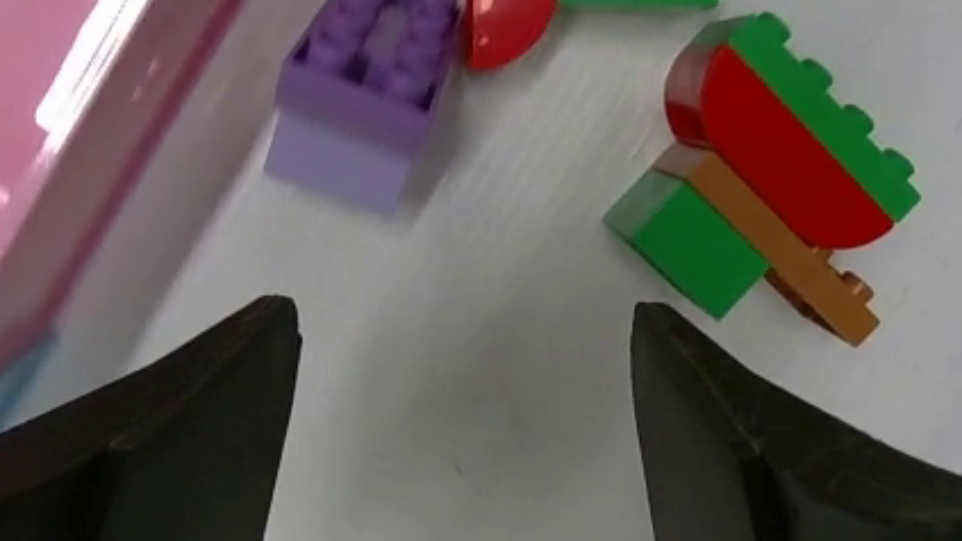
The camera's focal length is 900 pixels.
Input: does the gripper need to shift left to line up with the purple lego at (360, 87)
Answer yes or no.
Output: yes
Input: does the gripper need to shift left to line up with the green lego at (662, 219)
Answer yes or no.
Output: no
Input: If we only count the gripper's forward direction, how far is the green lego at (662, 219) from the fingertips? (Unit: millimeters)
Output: 56mm
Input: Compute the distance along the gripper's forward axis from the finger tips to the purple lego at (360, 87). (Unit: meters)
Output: 0.061m
